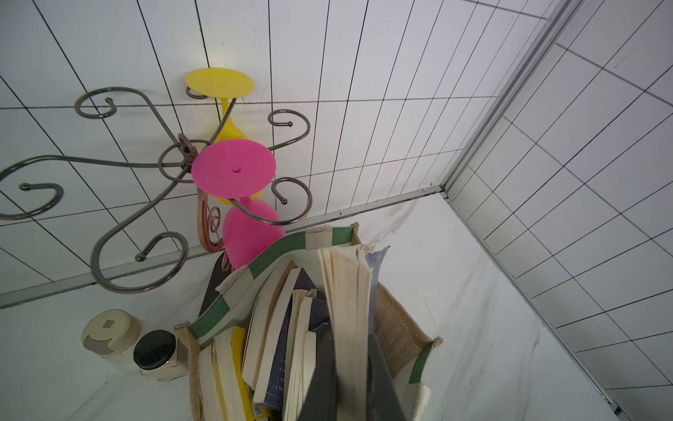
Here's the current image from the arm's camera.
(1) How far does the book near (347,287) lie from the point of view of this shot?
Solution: about 2.8 inches
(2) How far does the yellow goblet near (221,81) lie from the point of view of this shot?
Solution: about 11.5 inches
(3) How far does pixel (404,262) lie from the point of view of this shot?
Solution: about 23.7 inches
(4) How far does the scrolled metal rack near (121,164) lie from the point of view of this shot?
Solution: about 13.1 inches
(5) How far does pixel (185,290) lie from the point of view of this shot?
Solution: about 17.8 inches
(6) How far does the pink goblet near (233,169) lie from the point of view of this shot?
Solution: about 9.0 inches
